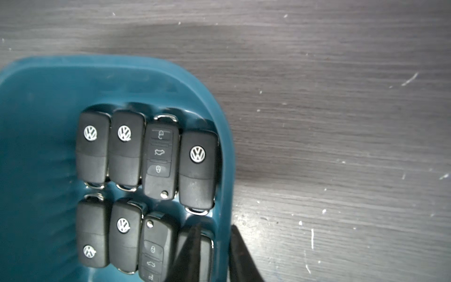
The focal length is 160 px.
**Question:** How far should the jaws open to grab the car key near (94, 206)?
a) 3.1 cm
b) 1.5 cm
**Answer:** a)

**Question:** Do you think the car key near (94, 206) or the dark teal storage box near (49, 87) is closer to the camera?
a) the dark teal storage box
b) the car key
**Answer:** a)

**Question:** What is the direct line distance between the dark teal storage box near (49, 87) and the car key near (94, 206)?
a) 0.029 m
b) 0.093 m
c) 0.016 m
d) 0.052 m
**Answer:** b)

